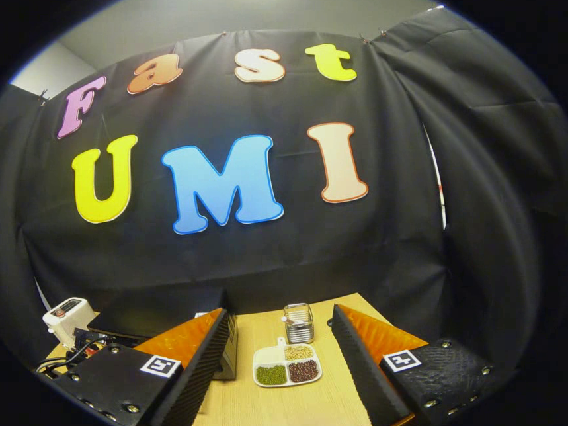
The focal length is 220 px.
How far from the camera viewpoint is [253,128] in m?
0.592

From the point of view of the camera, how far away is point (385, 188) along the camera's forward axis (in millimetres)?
679

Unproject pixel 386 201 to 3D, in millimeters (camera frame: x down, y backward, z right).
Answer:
(-49, -685, 361)

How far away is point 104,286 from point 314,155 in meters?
0.905

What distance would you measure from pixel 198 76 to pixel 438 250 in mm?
1138

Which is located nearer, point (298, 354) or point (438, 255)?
point (298, 354)

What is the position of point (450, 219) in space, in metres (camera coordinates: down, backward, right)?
(0.017, -0.609, 0.622)

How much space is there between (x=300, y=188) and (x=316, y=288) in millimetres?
380

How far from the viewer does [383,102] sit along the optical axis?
2.118 feet

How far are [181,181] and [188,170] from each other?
0.134ft

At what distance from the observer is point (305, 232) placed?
2.112 ft

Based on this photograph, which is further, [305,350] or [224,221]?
[224,221]

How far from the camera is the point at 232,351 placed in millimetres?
380

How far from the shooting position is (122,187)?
0.523 metres

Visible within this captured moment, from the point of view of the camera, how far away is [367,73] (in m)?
0.638

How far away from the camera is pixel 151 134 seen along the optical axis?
0.531 meters
